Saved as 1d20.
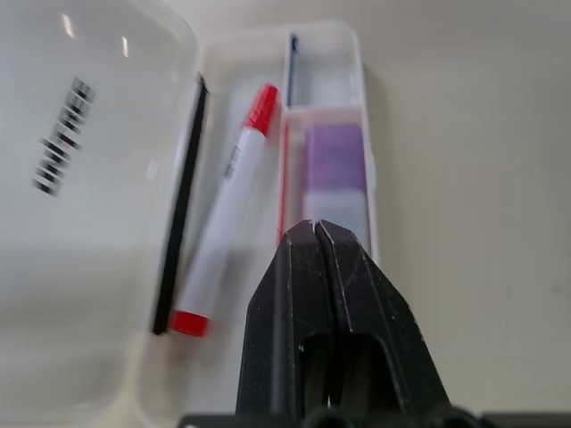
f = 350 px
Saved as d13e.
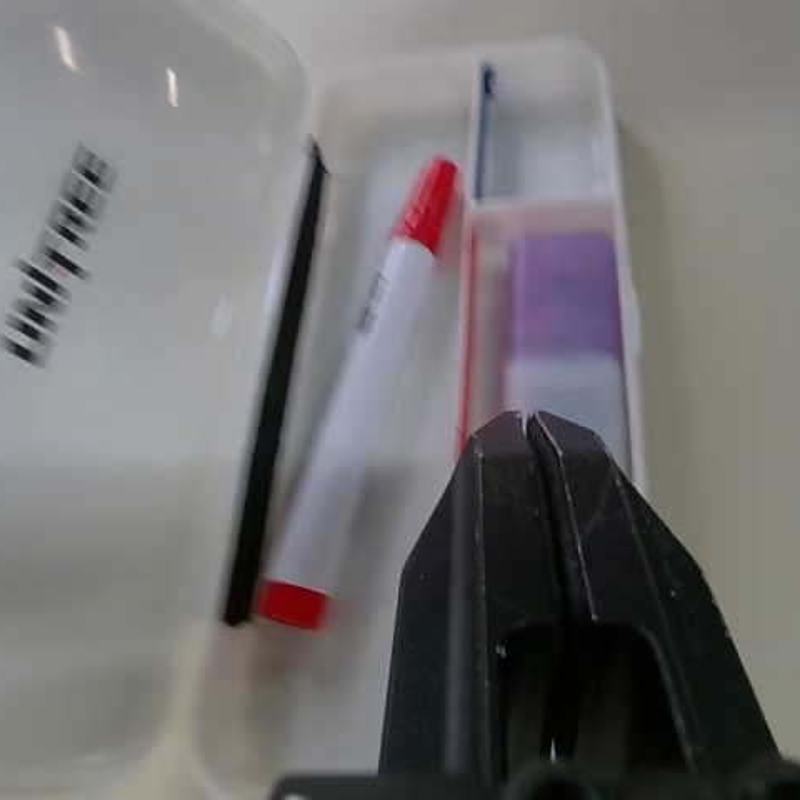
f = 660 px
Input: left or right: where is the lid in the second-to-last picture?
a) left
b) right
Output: a)
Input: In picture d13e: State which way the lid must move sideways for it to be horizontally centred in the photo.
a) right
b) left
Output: a)
